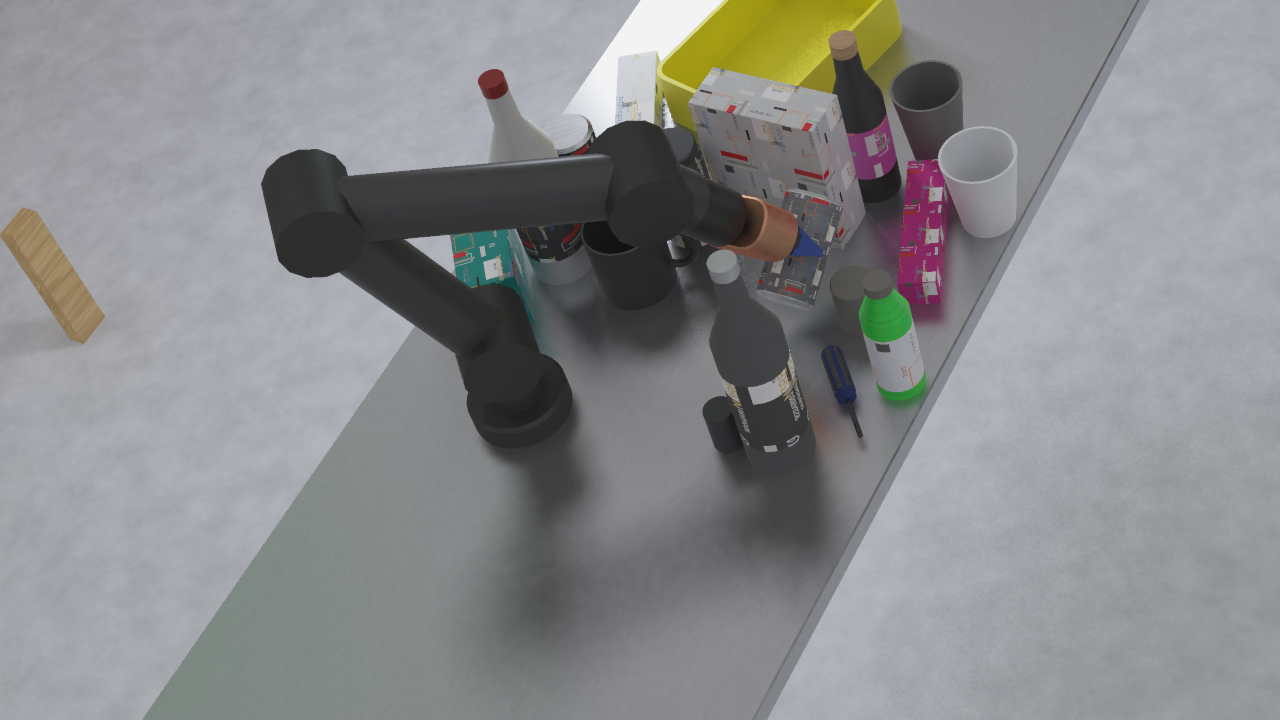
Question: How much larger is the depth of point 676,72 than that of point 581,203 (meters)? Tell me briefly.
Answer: Something like 0.51 m.

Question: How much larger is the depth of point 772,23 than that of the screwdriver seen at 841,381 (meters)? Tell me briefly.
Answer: Something like 0.42 m.

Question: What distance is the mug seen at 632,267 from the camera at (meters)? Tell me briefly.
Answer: Looks like 2.54 m.

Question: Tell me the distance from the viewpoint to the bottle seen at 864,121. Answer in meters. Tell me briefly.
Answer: Around 2.51 m.

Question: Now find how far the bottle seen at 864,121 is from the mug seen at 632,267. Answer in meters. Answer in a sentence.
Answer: My estimate is 0.31 m.

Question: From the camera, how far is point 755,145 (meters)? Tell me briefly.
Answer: 2.50 m from the camera.

